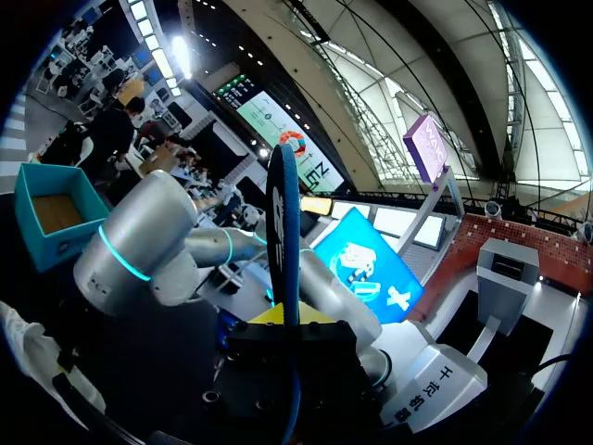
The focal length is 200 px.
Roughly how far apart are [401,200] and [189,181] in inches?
198.43

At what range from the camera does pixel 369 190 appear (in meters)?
6.485

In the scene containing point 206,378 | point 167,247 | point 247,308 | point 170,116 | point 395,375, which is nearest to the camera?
point 167,247

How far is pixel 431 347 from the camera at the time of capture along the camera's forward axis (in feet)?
0.992

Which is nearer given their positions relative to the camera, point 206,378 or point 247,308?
point 206,378

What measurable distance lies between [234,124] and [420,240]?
6.644 m

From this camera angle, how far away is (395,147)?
522.7cm

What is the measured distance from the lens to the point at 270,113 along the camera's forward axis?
6.221m

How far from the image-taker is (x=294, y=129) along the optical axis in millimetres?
6527

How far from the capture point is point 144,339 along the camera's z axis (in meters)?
0.396

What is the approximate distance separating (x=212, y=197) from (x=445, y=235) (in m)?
4.916

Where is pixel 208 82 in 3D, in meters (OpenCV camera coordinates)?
(-3.234, -5.443, 5.380)

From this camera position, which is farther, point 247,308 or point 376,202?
point 376,202

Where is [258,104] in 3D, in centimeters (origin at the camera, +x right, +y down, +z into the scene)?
(-130.6, -449.4, 607.2)

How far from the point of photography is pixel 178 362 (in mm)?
442

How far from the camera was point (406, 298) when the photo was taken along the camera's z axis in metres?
1.387

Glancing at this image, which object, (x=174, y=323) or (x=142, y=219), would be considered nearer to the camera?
(x=142, y=219)

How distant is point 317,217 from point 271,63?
586.7cm

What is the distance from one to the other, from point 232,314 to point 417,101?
632.8 centimetres

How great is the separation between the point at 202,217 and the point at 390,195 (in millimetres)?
5030

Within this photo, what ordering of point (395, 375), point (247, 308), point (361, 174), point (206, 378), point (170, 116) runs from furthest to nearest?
point (361, 174) > point (170, 116) > point (247, 308) > point (206, 378) > point (395, 375)

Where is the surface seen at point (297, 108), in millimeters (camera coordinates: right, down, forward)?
(114, -4261, 6147)

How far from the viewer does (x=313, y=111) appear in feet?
19.526
